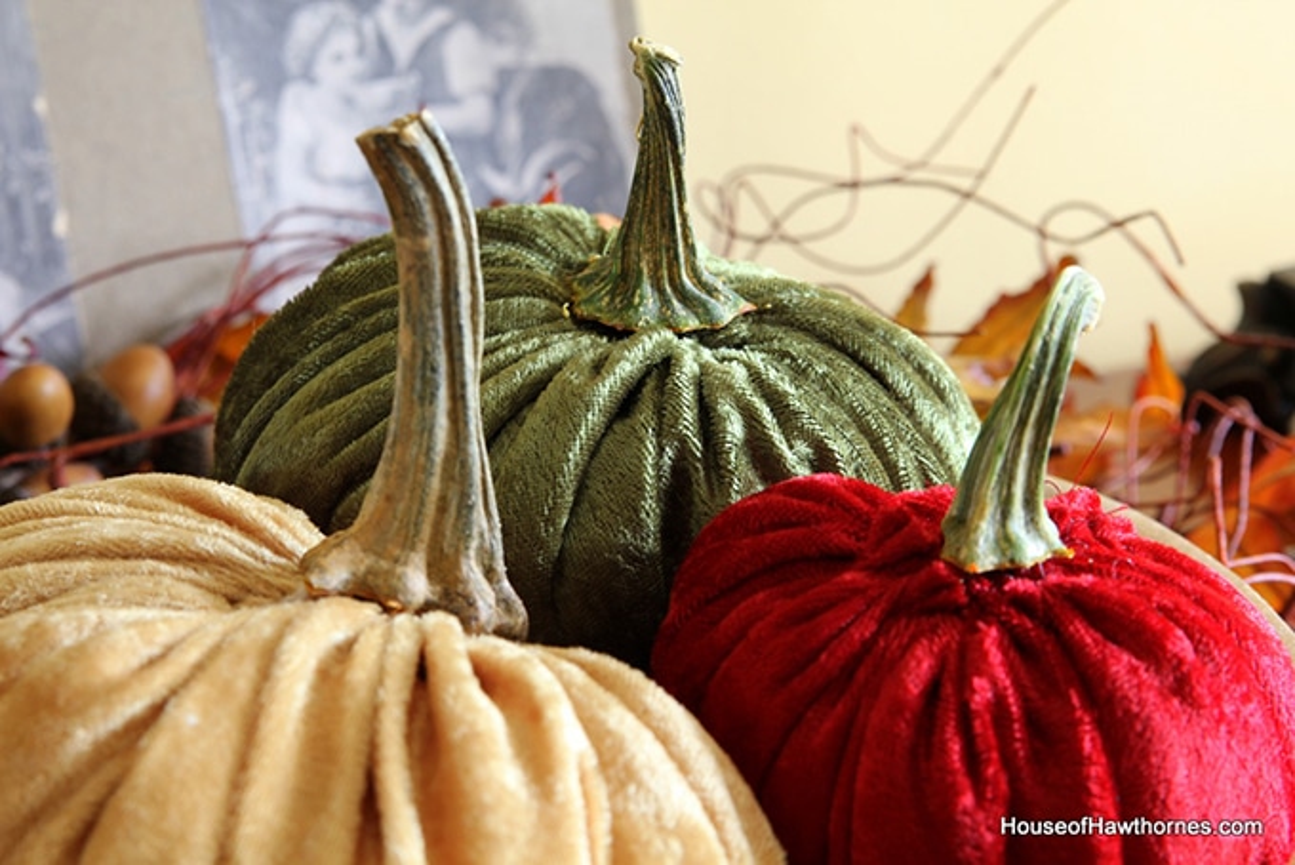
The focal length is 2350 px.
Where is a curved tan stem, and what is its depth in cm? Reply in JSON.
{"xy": [429, 412], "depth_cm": 38.5}
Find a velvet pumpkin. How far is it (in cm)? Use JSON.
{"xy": [604, 389], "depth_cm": 43.3}
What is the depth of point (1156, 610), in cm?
38.1
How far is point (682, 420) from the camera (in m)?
0.43
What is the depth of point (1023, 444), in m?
0.38
